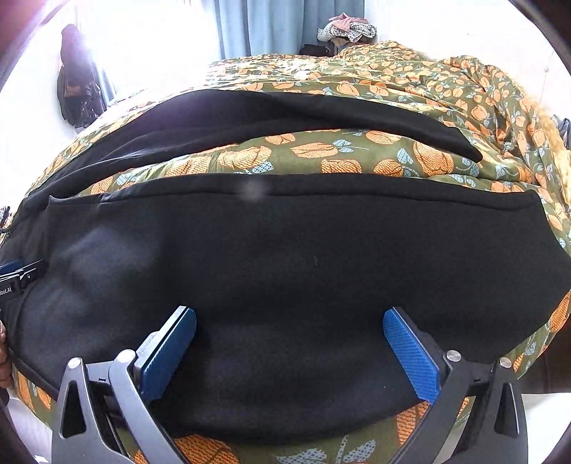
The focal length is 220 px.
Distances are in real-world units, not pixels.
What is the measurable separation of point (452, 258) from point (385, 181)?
73 millimetres

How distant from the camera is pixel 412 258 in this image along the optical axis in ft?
0.358

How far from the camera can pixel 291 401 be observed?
0.078 metres

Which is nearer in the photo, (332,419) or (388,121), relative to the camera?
(332,419)

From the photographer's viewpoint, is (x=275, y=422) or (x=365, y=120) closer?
(x=275, y=422)

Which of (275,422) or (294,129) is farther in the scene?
(294,129)

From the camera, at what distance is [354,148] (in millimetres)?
176

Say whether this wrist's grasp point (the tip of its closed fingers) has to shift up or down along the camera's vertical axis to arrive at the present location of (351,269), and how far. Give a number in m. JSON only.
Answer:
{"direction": "up", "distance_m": 0.024}

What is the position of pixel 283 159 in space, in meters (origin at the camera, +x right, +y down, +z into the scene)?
(-0.004, -0.068, 0.163)

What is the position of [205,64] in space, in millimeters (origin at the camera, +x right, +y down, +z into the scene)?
(-585, -1269, 1065)

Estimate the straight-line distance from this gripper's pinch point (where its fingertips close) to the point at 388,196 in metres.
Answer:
0.098

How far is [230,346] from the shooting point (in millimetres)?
93

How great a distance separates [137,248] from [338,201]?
5.10 inches

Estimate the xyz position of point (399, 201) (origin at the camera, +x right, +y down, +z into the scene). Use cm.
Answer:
(7.6, -3.0, 13.6)

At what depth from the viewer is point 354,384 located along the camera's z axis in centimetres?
8.2

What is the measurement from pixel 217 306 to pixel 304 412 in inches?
2.57

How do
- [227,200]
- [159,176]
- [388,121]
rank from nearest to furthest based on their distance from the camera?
[227,200], [159,176], [388,121]

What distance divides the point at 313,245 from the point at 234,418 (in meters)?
0.094

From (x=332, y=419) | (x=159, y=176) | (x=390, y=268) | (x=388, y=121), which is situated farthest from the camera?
(x=388, y=121)

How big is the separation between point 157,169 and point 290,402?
0.209 meters

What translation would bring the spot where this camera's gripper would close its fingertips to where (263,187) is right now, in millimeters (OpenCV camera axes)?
(-18, -75, 13)

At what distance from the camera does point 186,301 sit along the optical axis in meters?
0.102

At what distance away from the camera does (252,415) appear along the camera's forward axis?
0.074 m

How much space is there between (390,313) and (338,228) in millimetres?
54

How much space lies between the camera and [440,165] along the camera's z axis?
0.168m

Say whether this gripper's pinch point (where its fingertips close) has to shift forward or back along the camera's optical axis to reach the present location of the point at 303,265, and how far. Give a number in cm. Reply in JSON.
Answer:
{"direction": "back", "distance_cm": 2.1}

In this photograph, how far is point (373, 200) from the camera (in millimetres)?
135
